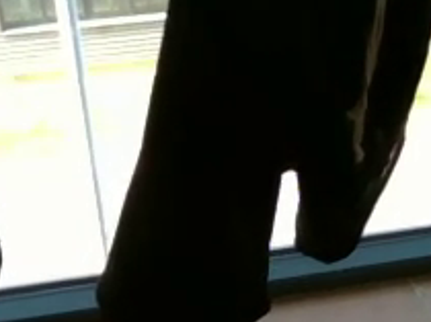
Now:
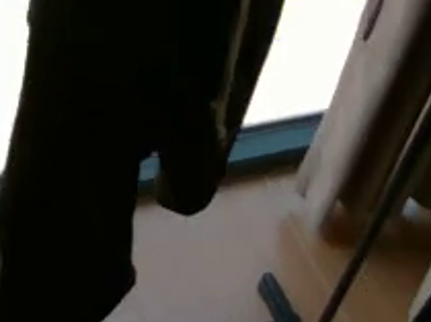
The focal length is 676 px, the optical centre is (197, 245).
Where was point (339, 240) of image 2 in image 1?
out of view
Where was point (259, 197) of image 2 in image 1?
[406, 303]
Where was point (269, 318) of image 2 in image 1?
out of view
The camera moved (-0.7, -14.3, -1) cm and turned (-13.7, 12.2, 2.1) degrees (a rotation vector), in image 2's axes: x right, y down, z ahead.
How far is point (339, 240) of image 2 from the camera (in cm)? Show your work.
Same point in image 1: out of view, so can't triangulate
Estimated depth ~ 155.5 cm
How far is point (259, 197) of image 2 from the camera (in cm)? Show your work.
Same point in image 1: (406, 303)
Lens distortion: small
With the camera's turn undone = (406, 303) rotated by (13.7, -12.2, -2.1) degrees = (255, 136)
Parallax in y = 136 - 197 = -61 px
Pixels from centre = 136 - 245 = -109 px
Depth = (focal length * move down - pixels from centre * move ahead) / parallax = (676 * (-14.3) - (-109) * (-1)) / (-61) = (-9666.8 - 109) / (-61) = -9775.8 / (-61) = 160.3 cm
